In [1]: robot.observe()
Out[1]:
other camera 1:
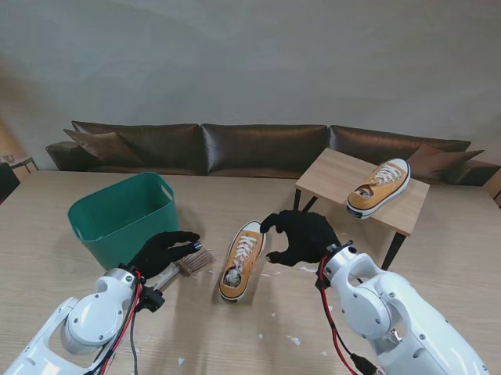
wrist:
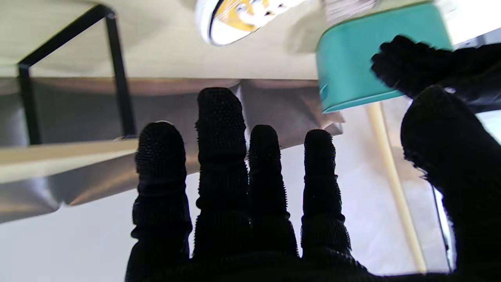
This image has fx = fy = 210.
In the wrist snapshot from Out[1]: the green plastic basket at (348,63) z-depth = 38.4 cm
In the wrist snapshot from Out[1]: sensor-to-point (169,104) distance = 46.8 cm
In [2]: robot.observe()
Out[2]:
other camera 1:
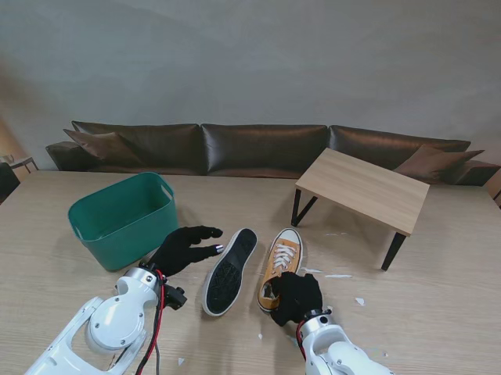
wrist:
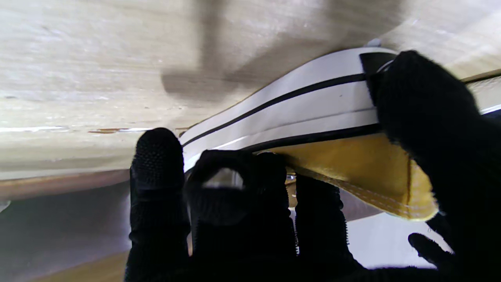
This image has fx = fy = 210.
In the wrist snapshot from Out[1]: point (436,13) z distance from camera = 37.8 cm
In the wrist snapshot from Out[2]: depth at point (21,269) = 37.9 cm
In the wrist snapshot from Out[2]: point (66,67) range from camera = 7.0 cm
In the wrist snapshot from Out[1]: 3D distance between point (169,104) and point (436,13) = 54.3 cm
